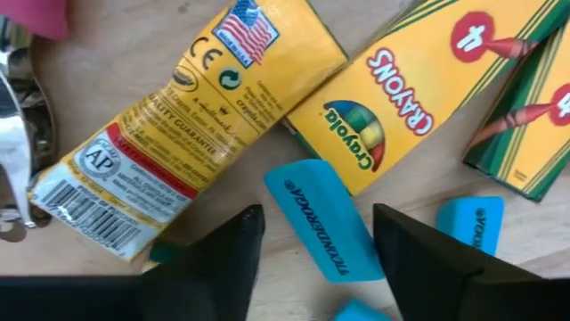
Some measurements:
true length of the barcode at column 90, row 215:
0.027 m
